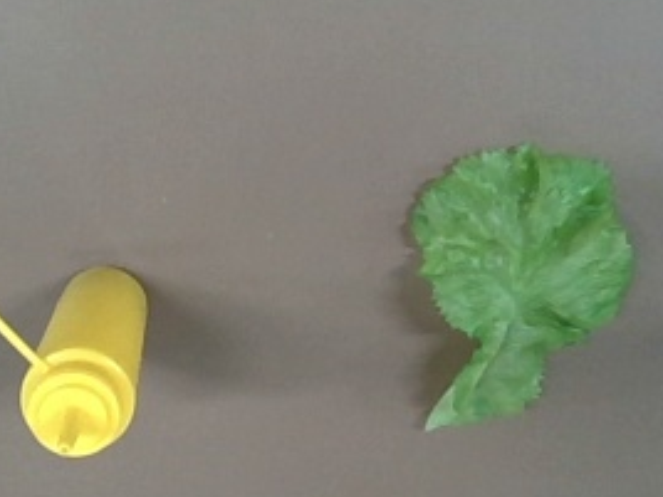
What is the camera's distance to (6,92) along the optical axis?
49.3 cm

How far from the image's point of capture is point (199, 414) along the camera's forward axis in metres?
0.545

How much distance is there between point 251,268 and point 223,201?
1.58 inches

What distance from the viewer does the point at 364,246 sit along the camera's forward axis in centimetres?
53.0

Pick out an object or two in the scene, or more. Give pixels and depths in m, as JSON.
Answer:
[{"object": "lettuce leaf", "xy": [523, 275], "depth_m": 0.527}, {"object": "yellow squeeze bottle", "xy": [85, 364], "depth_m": 0.385}]

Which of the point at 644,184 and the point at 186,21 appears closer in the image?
the point at 186,21

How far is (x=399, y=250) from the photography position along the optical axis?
1.749 ft

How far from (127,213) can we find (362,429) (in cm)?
18.3

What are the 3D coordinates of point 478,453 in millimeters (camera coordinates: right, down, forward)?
(85, 121, 566)

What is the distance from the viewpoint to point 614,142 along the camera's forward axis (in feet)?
1.734

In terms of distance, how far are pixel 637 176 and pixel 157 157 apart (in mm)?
259

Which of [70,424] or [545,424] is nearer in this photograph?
[70,424]

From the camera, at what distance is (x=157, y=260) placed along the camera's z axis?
0.522m

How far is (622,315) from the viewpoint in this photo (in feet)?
1.814

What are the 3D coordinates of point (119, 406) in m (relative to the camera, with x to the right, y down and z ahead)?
(-0.087, 0.065, 0.384)

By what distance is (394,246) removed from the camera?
1.745 ft

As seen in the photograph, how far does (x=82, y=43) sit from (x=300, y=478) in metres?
0.275
